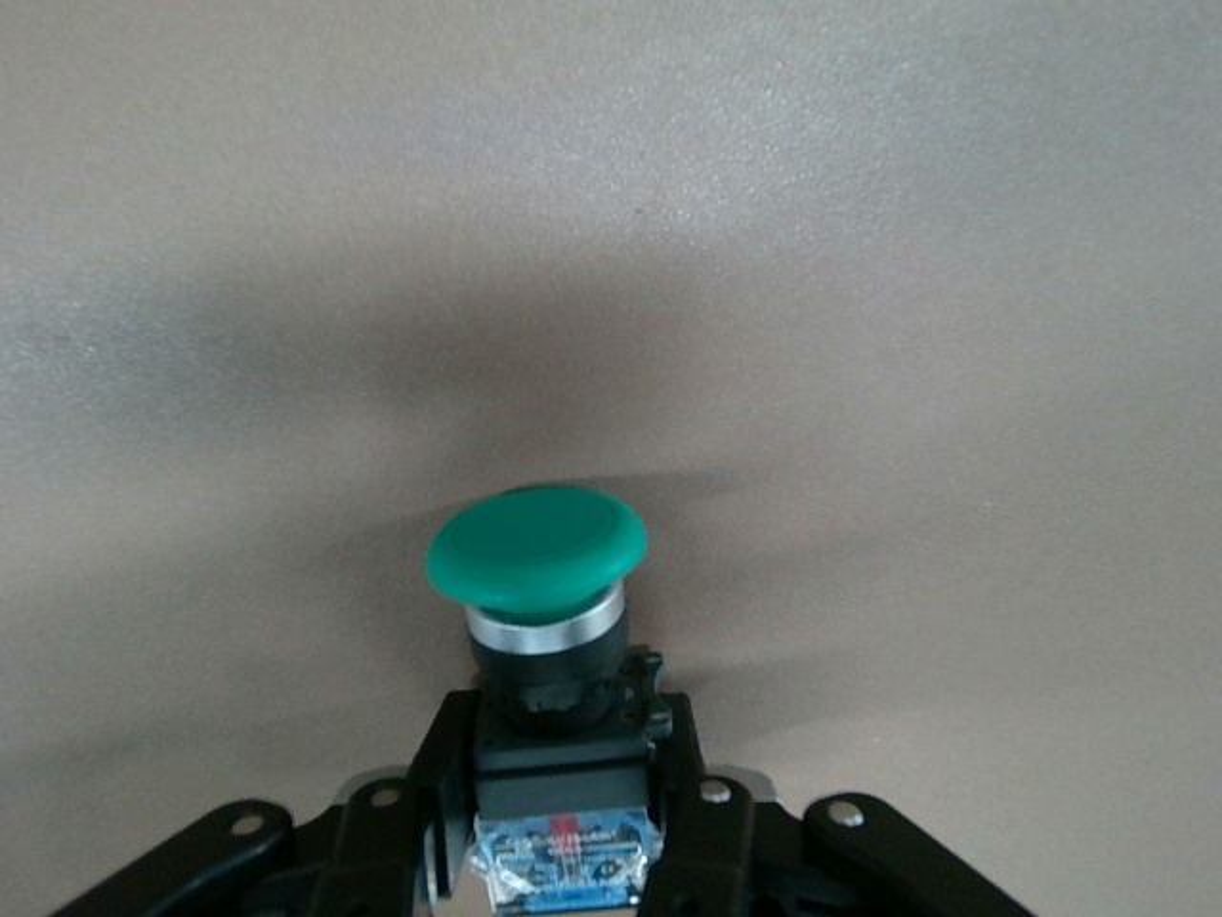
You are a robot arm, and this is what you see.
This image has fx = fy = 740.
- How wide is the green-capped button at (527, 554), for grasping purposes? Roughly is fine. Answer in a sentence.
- The physical width of the green-capped button at (527, 554) comes out to 4 cm.
